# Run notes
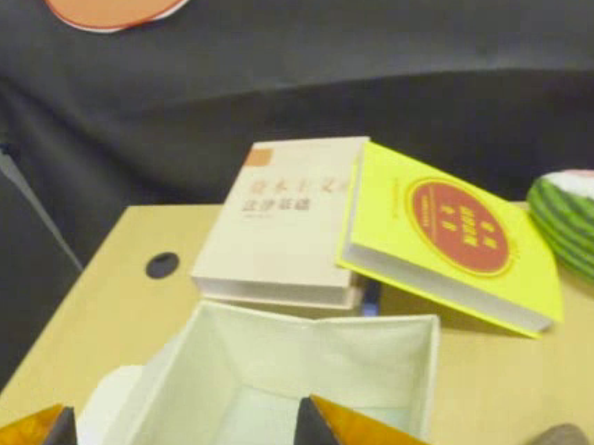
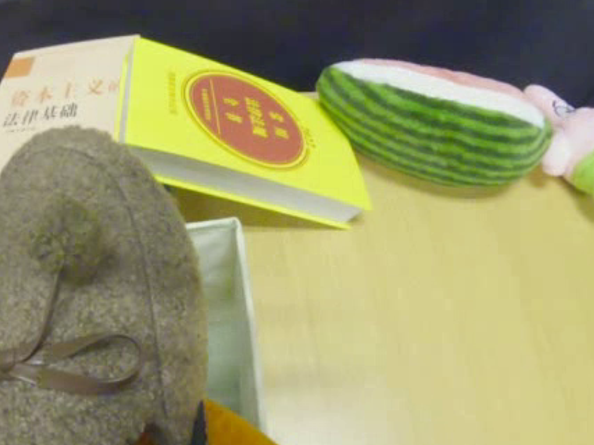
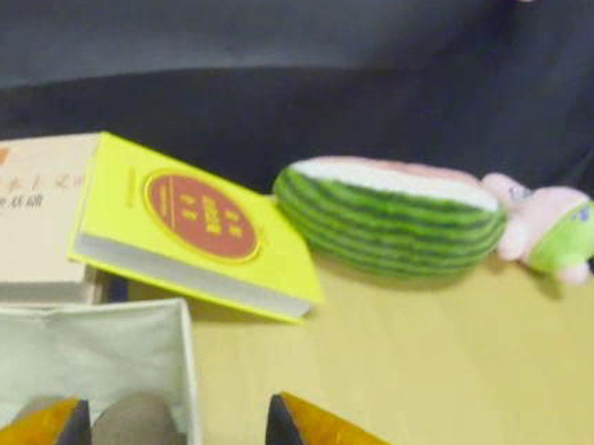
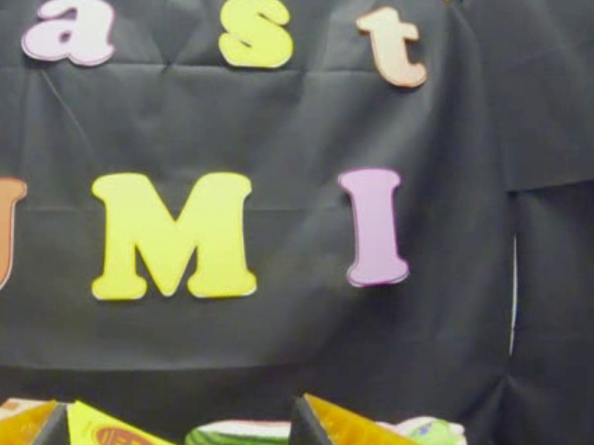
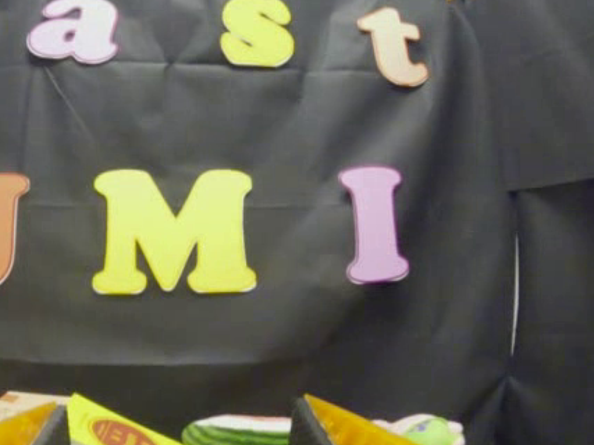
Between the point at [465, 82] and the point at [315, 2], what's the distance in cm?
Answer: Just about 48.4 centimeters.
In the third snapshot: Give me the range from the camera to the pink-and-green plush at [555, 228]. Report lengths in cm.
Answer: About 55.1 centimeters.
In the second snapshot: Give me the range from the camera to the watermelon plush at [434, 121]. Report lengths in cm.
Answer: The camera is 43.9 centimeters from the watermelon plush at [434, 121].
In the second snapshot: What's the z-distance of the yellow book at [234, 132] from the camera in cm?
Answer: 39.4 centimeters, roughly.
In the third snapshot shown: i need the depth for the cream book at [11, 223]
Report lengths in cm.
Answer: About 35.9 centimeters from the camera.
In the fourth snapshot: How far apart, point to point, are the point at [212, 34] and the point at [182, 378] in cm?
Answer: 93.1 centimeters or so.
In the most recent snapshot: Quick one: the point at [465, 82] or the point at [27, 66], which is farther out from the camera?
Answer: The point at [465, 82] is more distant.
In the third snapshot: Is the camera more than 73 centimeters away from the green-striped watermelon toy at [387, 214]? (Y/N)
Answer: N.
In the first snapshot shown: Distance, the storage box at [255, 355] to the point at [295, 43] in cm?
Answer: I get 47.2 centimeters.
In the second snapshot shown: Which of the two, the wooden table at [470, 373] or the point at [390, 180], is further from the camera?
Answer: The point at [390, 180], it's more distant.
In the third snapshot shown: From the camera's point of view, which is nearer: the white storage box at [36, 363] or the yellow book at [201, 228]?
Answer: The white storage box, I think.
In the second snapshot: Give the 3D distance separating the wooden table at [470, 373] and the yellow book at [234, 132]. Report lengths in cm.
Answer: About 35.0 centimeters apart.
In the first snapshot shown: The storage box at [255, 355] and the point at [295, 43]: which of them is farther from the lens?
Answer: The point at [295, 43] is further away.
